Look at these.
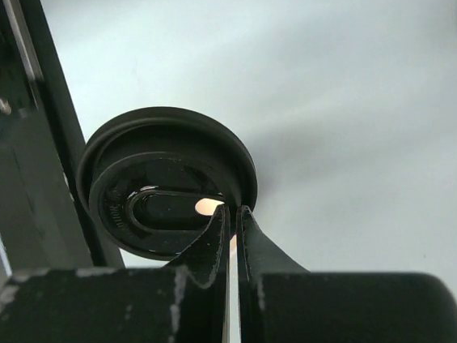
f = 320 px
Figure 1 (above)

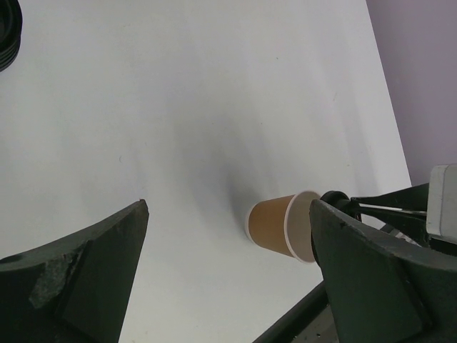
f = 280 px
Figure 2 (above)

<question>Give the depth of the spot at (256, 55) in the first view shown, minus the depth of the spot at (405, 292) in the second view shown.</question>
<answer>0.341m</answer>
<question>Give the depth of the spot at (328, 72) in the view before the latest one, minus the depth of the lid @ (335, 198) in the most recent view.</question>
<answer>0.094m</answer>
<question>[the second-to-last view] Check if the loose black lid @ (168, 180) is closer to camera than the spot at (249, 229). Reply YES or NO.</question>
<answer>NO</answer>
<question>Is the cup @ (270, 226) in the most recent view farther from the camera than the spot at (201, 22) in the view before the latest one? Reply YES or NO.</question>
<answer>NO</answer>
